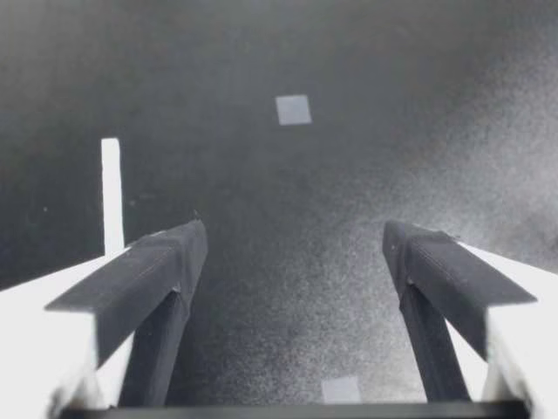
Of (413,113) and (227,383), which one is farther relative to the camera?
(413,113)

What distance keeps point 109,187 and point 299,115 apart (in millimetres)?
113

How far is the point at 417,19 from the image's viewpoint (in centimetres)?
35.3

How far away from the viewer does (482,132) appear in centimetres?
33.2

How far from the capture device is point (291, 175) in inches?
12.27

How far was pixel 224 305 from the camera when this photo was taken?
0.286m

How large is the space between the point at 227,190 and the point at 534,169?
0.180 meters

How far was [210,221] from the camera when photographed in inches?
11.77

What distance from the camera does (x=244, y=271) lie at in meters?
0.292

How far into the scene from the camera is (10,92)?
0.311 m

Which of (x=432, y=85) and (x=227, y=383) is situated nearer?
(x=227, y=383)

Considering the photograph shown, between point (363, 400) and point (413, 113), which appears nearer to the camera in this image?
point (363, 400)

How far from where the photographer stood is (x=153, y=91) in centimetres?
31.9

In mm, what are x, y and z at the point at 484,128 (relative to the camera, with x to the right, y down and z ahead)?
(112, -46, 333)

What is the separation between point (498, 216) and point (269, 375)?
0.155 metres

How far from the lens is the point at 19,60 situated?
1.041 ft

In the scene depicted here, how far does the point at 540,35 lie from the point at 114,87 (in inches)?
10.55

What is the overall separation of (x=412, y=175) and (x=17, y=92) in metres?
0.228

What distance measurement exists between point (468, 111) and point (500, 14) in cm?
7.7

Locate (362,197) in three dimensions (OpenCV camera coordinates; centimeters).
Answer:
(3.7, -0.5, 31.2)

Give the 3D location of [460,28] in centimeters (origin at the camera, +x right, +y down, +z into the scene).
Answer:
(10.5, -11.3, 35.4)
